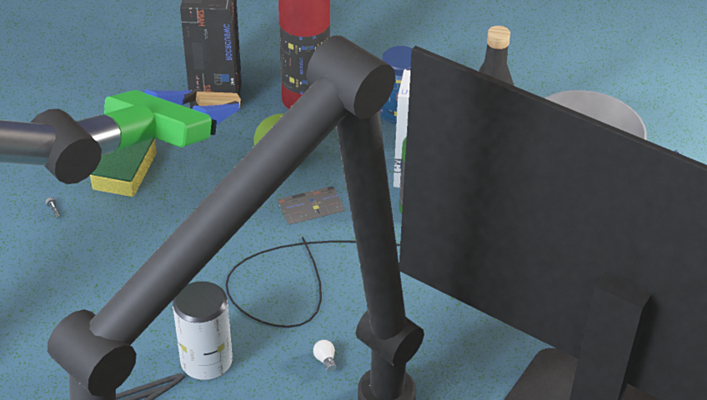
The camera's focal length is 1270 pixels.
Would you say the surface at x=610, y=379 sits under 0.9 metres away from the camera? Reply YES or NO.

NO

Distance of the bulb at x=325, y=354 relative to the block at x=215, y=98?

Approximately 0.36 metres.

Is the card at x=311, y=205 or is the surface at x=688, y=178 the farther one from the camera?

I'd go with the card at x=311, y=205.

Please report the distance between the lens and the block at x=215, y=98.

1.64 metres or so.

